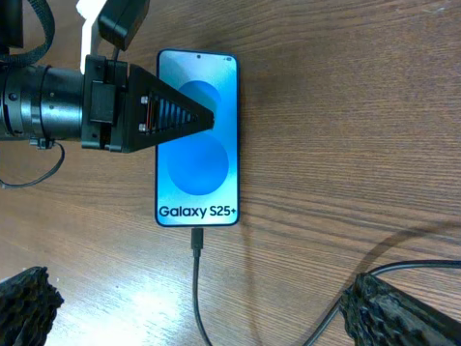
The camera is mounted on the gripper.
Along the gripper's forward direction, how far do the fingertips have left to the phone located at (198, 158), in centimetres? Return JSON.
Answer:
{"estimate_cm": 19.2}
Looking at the image, how far left or right of the fingertips is the phone located at (198, 158), in centimetres? Return JSON. Positive means left.
Answer:
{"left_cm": 0.5}
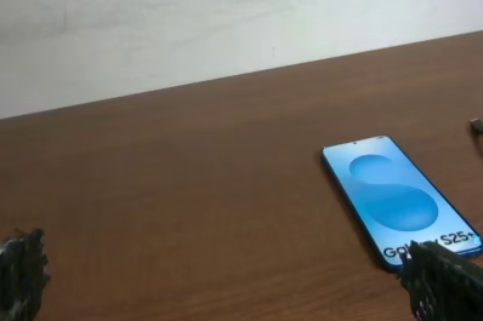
Along the gripper's forward direction, how far do the fingertips have left to the phone located at (405, 212), in centimetres? Return JSON.
Answer:
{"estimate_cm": 18.4}
Looking at the image, how far left or right of the fingertips is the phone located at (405, 212), in centimetres? Return JSON. Positive means left.
Answer:
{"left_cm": -14.2}
